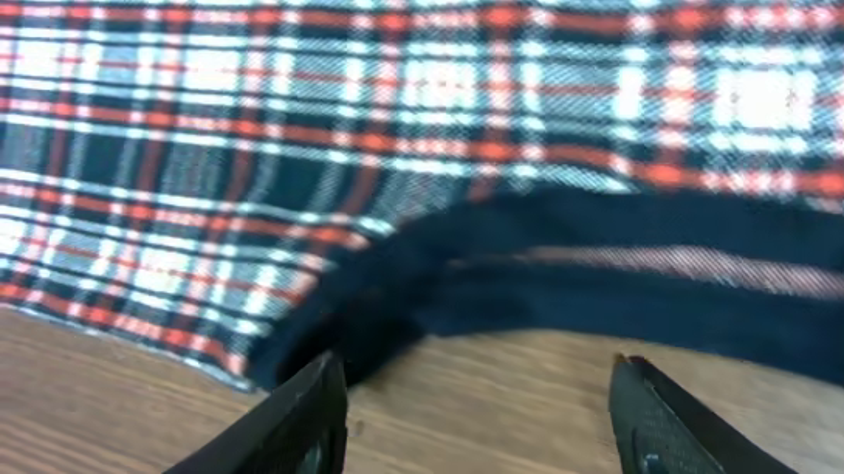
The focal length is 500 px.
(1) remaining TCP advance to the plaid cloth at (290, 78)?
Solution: Approx. 0.098 metres
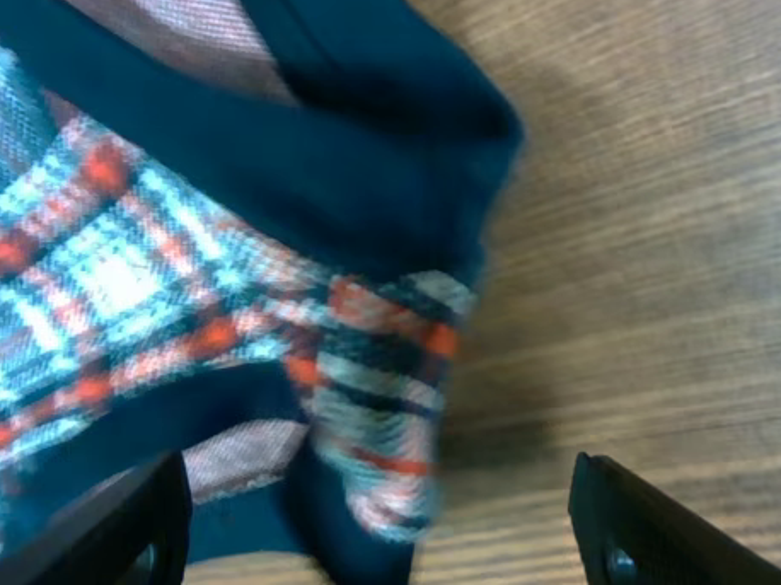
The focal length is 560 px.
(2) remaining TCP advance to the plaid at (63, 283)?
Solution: Approx. 0.040 metres
